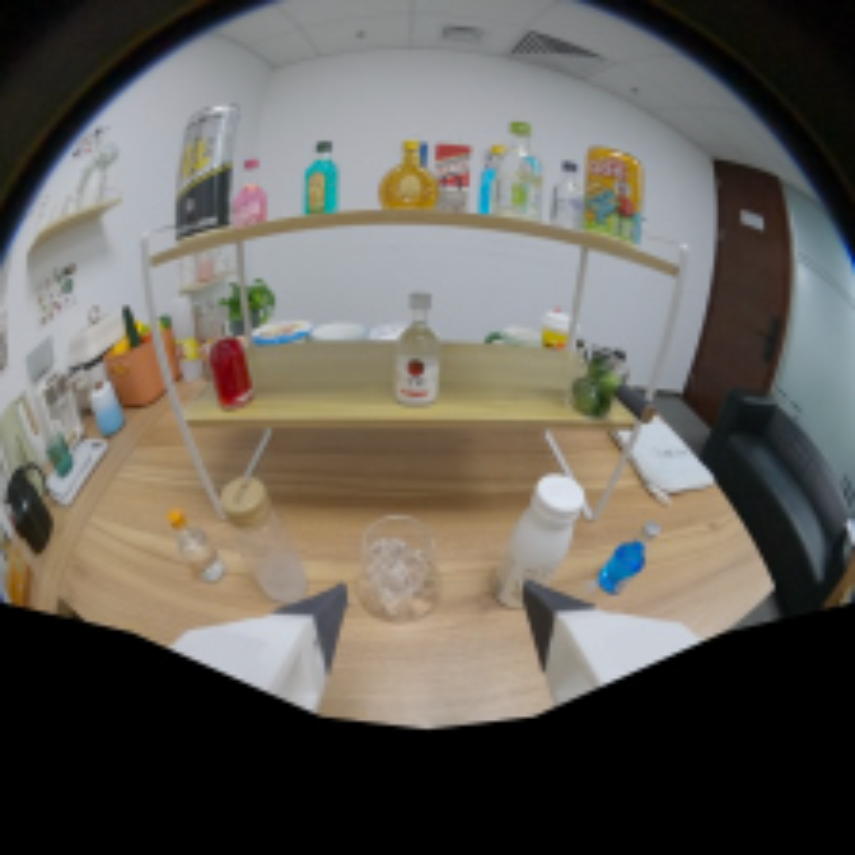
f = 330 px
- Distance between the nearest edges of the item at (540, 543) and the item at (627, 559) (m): 0.09
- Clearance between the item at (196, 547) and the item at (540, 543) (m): 0.29
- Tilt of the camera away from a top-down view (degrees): 57
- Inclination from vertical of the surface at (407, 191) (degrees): 11
